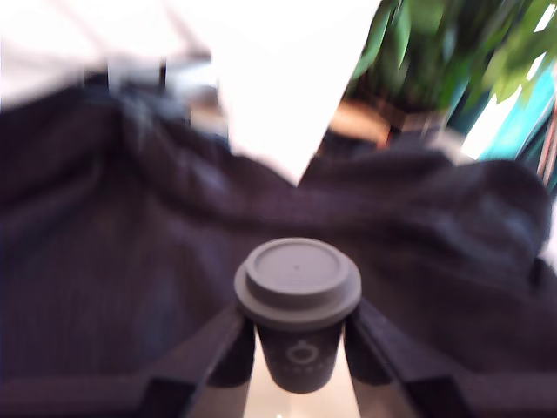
Compare pixel column 365, row 327 with pixel column 387, row 200: which one is closer to the camera?

pixel column 365, row 327

Compare pixel column 168, row 29 with pixel column 32, row 364: which one is closer to the camera?

pixel column 32, row 364

Compare pixel column 263, row 175 with pixel column 260, row 398: which one is closer to the camera?

pixel column 260, row 398

For the log: distance between pixel column 263, row 175 and pixel column 387, row 200? Roughly is fine.

approximately 0.15 meters

Distance of pixel column 374, row 287 from the lens? Roughly is fine.

approximately 0.36 meters

